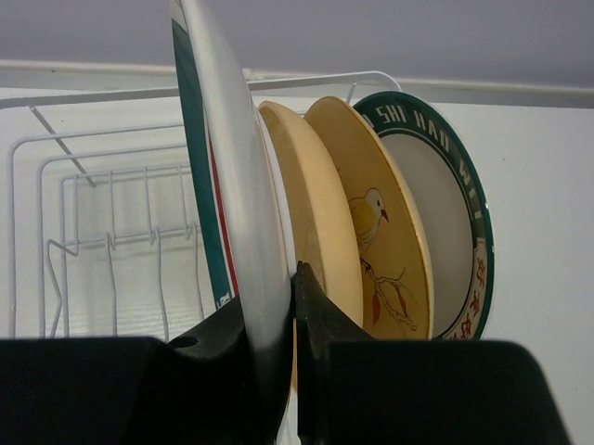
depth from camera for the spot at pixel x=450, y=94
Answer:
17.8 inches
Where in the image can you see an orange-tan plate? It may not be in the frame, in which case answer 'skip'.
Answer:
x=320, y=232
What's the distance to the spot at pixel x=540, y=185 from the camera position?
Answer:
17.0 inches
